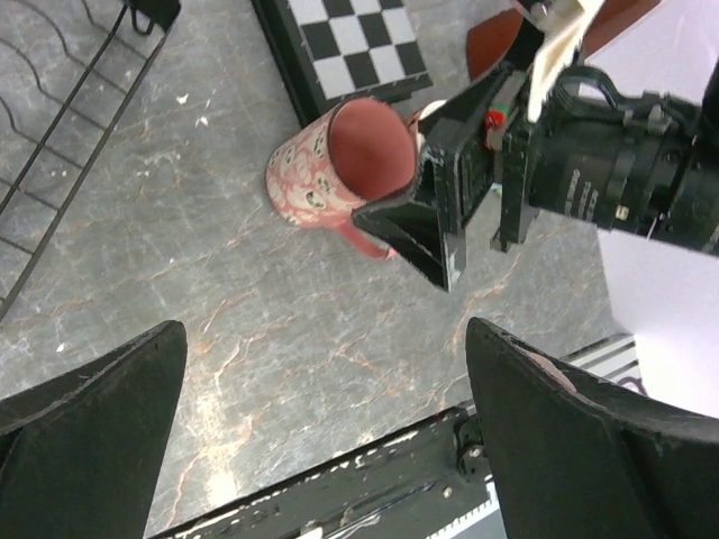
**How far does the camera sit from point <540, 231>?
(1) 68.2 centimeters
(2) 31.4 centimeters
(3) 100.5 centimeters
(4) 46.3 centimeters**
(1)

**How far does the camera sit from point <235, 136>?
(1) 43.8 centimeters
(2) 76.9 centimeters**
(1)

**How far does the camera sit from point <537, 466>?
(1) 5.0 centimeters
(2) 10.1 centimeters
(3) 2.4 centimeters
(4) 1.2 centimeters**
(2)

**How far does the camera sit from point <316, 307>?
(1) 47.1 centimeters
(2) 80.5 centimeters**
(1)

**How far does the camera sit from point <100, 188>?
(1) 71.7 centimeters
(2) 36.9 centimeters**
(2)

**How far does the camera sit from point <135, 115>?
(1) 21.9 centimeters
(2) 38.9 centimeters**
(2)

